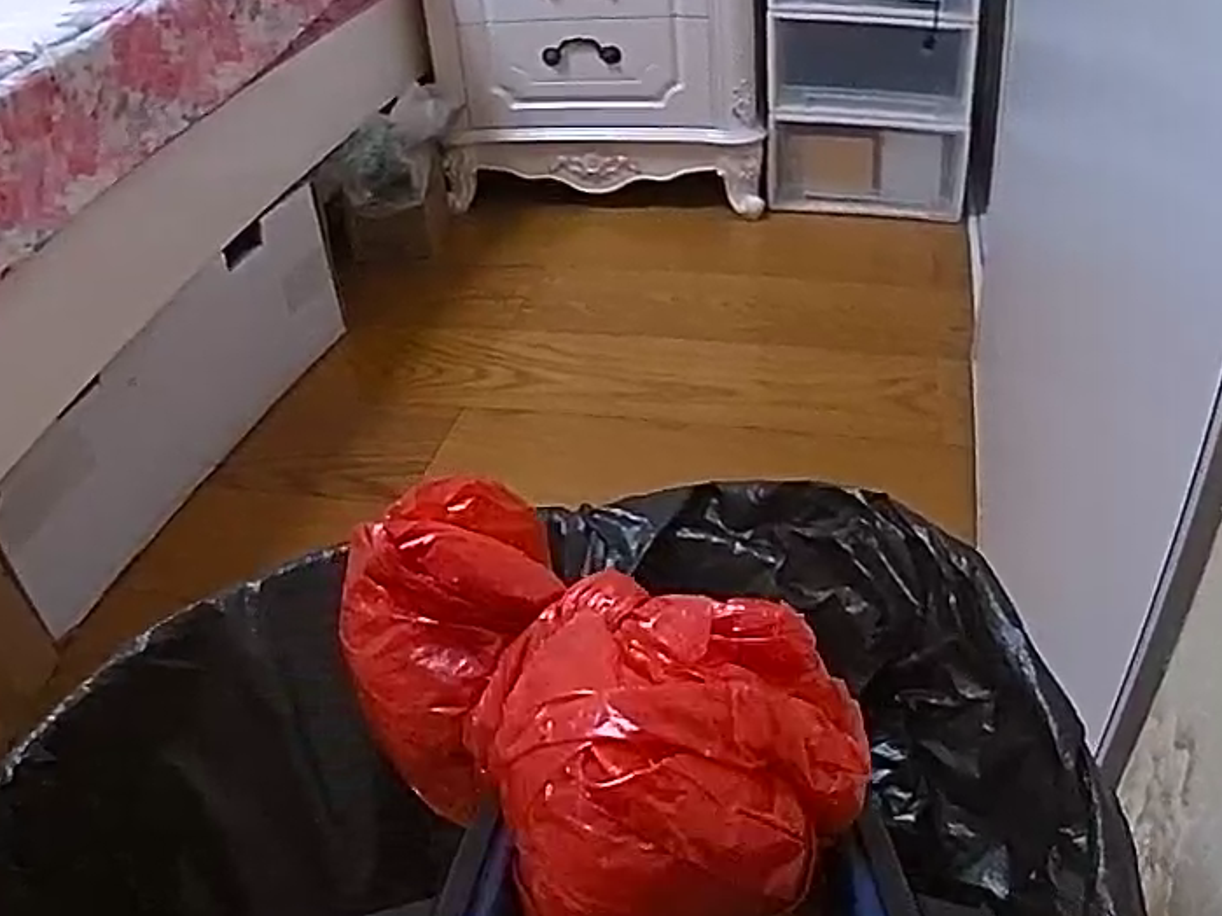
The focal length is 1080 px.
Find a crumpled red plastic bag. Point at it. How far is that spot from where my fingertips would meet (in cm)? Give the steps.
Where the fingertips would meet: at (692, 855), depth: about 12.9 cm
Crumpled red plastic bag: at (661, 778), depth: about 9.5 cm
Forward = object depth - fingertip depth = 9.5 - 12.9 = -3.4 cm
Right of the fingertips: about -0.3 cm
Down from the fingertips: about -1.7 cm
Straight-line distance = sqrt(forward^2 + right^2 + down^2) = sqrt((-3.4)^2 + (-0.3)^2 + (-1.7)^2) = 3.8 cm
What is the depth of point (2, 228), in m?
0.80
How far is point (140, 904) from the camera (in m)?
0.25
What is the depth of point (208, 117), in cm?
106.7
